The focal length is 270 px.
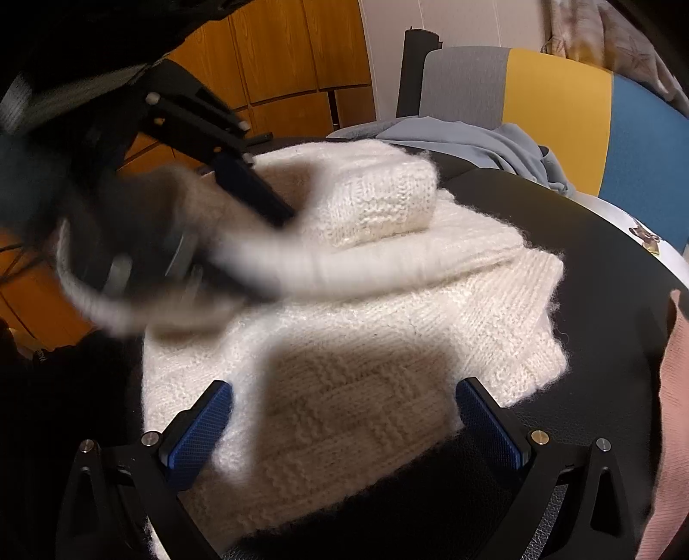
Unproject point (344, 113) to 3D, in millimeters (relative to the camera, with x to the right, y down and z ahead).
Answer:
(6, -1042, 1189)

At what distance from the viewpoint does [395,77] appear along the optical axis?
1058mm

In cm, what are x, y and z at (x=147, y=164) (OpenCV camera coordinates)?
(-81.2, -57.4, 76.5)

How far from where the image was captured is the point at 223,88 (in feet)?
2.534

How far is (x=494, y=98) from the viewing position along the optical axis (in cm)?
58.6

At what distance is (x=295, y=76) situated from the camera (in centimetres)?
92.3

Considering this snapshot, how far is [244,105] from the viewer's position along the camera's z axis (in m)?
0.878

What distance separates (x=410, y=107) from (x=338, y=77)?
48.8 cm

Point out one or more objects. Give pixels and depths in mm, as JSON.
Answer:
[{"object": "grey-blue garment", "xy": [473, 142], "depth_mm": 573}]

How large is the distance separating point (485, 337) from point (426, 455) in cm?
6.2

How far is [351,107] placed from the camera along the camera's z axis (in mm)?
1196

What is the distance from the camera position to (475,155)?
55.4 centimetres

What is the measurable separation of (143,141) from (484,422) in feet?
4.178

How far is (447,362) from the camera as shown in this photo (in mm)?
108

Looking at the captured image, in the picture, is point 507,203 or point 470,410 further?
point 507,203

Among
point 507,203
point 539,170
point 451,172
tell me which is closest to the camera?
point 507,203

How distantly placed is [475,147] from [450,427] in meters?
0.733

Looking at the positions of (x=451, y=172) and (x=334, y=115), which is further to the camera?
(x=334, y=115)
